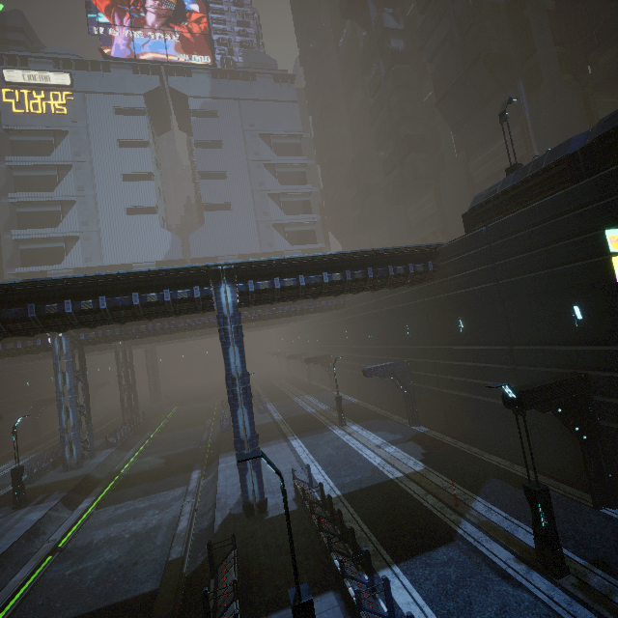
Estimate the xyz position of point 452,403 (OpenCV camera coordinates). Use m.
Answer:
(8.95, 5.87, 19.28)

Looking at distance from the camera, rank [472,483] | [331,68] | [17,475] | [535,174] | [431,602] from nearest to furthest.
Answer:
[431,602] < [535,174] < [472,483] < [17,475] < [331,68]

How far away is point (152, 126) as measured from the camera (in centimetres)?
6056

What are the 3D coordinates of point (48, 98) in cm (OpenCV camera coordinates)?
(-4295, -3466, 5100)

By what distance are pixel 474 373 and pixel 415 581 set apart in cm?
1080

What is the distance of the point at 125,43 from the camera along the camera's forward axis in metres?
55.0

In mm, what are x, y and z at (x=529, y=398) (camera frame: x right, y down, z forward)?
(7799, 3157, 10922)

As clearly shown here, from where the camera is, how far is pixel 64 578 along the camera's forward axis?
45.9 feet

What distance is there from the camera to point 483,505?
12703 millimetres

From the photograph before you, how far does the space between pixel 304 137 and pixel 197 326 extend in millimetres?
53210

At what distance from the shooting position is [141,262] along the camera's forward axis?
51188 millimetres

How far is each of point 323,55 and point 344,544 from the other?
3236 inches

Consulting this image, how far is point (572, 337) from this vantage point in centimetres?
1230

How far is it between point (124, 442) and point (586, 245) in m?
39.7

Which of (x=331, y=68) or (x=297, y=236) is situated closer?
(x=297, y=236)

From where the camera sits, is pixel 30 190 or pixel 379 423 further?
pixel 30 190

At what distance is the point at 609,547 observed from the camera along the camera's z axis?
968 centimetres

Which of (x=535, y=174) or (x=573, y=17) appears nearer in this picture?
(x=535, y=174)

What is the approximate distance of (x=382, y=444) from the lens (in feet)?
67.6

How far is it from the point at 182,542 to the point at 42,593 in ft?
19.6

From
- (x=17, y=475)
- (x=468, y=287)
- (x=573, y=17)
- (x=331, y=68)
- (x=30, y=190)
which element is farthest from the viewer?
(x=331, y=68)

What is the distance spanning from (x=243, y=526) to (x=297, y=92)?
7671cm

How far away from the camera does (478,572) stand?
31.4ft
